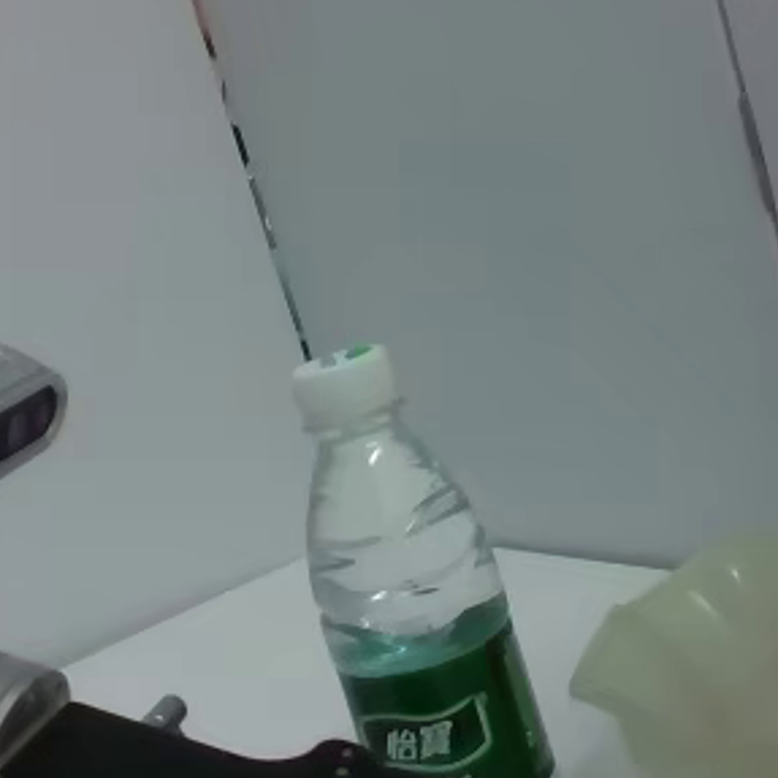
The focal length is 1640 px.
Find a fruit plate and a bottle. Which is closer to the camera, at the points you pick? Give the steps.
Fruit plate: pixel (703, 665), depth ≈ 58.0 cm
Bottle: pixel (402, 562), depth ≈ 51.0 cm
Depths: 51.0 < 58.0
Answer: bottle
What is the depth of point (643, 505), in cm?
79.5
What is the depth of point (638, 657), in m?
0.562
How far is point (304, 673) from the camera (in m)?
0.801
